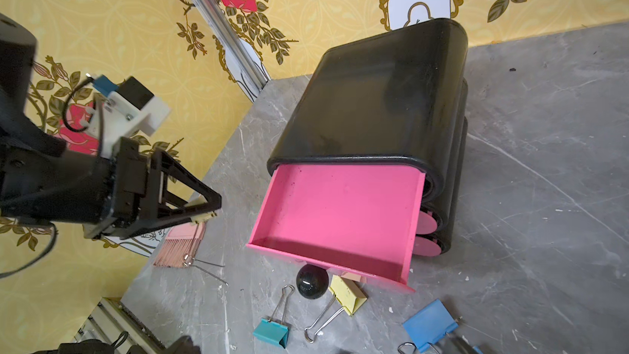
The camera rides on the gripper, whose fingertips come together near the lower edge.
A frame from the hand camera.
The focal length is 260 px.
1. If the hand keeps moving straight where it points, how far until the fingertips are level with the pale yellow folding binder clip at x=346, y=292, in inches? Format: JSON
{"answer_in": 7.7}
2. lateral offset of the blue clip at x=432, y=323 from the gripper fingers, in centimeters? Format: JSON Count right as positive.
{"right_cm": 12.9}
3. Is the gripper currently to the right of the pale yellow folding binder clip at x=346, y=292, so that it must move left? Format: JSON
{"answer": false}
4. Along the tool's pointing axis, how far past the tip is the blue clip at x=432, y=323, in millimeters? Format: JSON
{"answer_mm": 138}
